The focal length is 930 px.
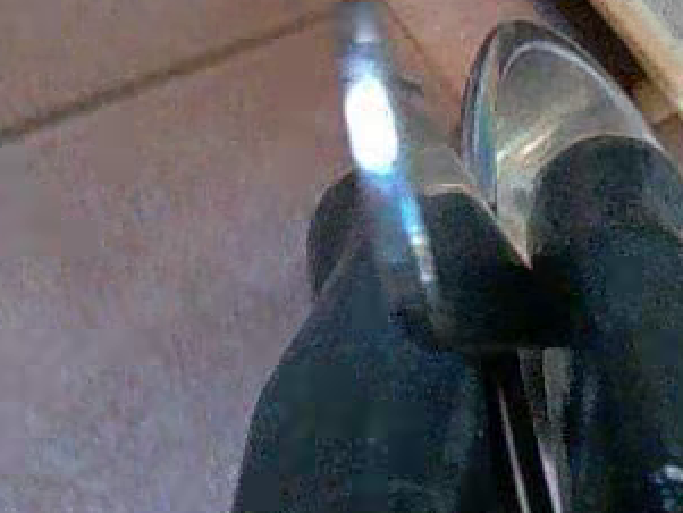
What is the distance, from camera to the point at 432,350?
6.6cm

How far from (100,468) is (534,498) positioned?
71mm

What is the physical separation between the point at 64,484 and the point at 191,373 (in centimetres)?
2.6

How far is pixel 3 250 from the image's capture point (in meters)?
0.129

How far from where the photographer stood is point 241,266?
0.156m

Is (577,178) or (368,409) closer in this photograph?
(368,409)

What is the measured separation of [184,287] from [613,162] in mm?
79

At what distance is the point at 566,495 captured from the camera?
0.218 feet

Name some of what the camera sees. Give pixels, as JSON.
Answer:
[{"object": "thin metal handle", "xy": [382, 173]}]

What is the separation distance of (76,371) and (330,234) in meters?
0.056

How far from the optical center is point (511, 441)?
70mm

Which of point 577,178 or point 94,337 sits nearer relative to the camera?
point 577,178

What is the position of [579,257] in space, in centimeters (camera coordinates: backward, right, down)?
(-7.2, 1.9, 0.0)

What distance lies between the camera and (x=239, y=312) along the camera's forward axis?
0.151 m

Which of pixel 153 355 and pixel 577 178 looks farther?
pixel 153 355

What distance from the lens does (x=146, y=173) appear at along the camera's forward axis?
153 mm

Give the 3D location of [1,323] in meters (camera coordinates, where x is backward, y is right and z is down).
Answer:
(-0.123, -0.043, 0.008)

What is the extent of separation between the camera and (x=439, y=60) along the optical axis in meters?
0.257
